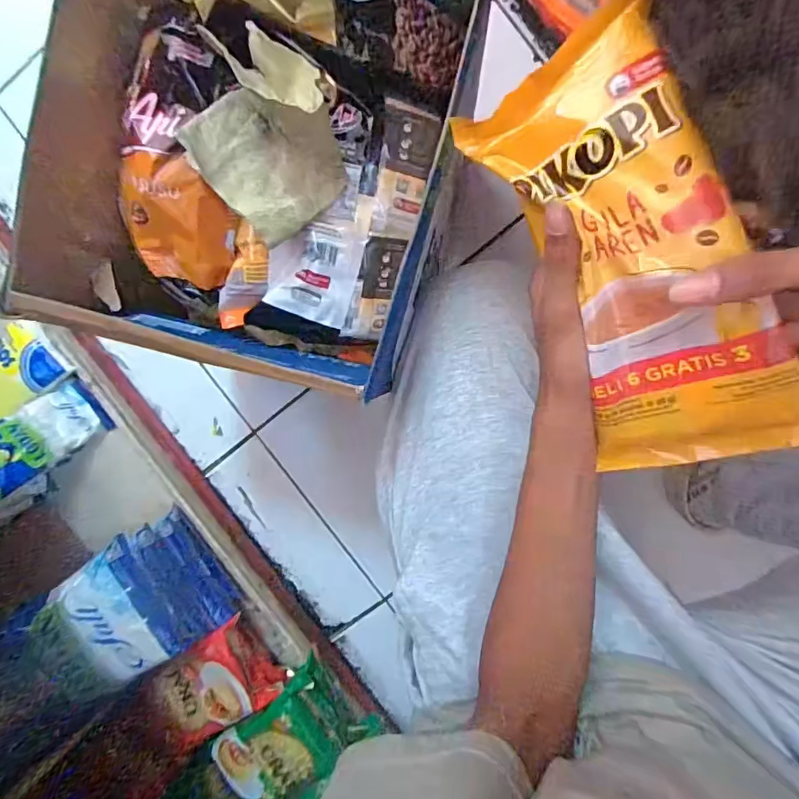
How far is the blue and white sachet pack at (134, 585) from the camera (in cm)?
56.1
